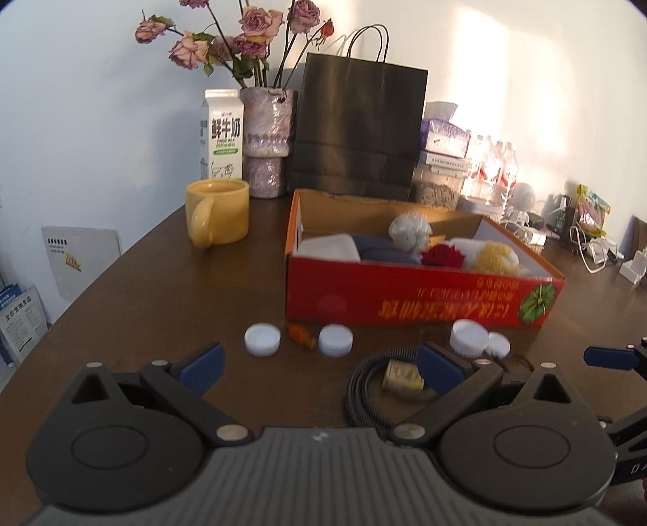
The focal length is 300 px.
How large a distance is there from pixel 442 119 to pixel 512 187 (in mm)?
293

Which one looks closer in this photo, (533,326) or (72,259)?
(533,326)

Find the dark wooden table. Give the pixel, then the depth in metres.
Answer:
(162,291), 0.301 metres

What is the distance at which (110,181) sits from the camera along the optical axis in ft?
2.35

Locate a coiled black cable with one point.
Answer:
(364, 389)

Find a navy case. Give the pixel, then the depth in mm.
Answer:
(380,252), 334 mm

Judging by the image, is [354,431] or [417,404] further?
[417,404]

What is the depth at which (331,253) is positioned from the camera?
0.30m

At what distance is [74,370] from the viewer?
183 millimetres

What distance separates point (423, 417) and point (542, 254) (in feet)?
2.30

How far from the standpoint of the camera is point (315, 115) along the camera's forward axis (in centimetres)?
55.7

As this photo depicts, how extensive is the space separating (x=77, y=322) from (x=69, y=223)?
0.86m

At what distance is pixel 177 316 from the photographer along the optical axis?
271mm

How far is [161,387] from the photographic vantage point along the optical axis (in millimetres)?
74

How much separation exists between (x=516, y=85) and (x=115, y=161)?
1.15 meters

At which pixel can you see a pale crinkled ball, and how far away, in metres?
[409,231], 0.421 metres

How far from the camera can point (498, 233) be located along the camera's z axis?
1.394 feet

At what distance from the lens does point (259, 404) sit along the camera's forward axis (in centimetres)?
19.8

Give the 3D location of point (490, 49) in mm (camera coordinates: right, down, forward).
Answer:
(439, -574, 533)

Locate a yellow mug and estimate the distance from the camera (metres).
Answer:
[216, 217], 0.390 metres

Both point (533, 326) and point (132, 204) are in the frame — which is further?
point (132, 204)

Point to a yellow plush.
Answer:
(491, 257)

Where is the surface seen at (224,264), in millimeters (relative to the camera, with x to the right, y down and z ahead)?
(-122, -8, 368)
